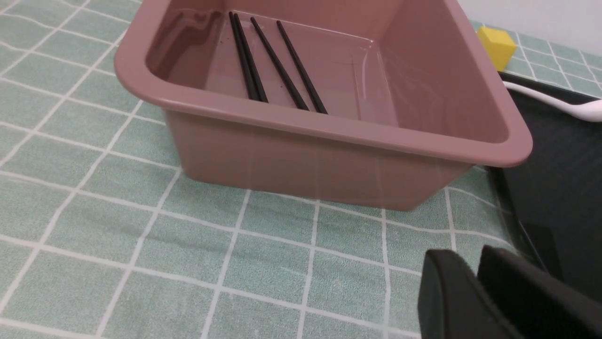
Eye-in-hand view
Is the spot at pixel column 378, row 143 located more distant from the camera compared to the spot at pixel column 573, row 192? Return a boolean. -> False
What's the camera depth reading for the point near column 329, row 126? (Unit: centimetres) -> 20.7 cm
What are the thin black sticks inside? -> The reddish-brown bin
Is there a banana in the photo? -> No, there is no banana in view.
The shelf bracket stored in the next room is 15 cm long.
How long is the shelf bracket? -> The shelf bracket is 15 cm long.
Depth of the spot at pixel column 316, row 25 from the viewer? (Unit: centimetres) -> 46.0 cm
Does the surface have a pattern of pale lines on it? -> Yes, it does.
